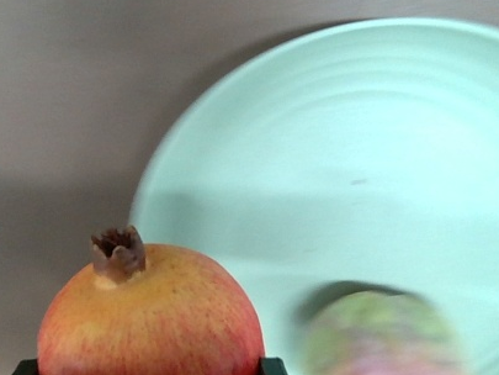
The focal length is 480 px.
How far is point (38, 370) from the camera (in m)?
0.147
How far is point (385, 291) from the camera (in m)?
0.244
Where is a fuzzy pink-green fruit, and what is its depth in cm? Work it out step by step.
Position in the image: (386, 366)
Opposite edges: (307, 369), (466, 366)
Size in pixels = √((466 − 307)² + (369 − 366)²) = 159 px
Physical size ≈ 6.7 cm
Distance from the camera = focal length × physical size ÷ size in pixels = 480 × 6.7 ÷ 159 = 20.2 cm
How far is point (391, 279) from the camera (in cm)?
24.1
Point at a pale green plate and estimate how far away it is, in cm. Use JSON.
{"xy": [394, 152], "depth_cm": 21.7}
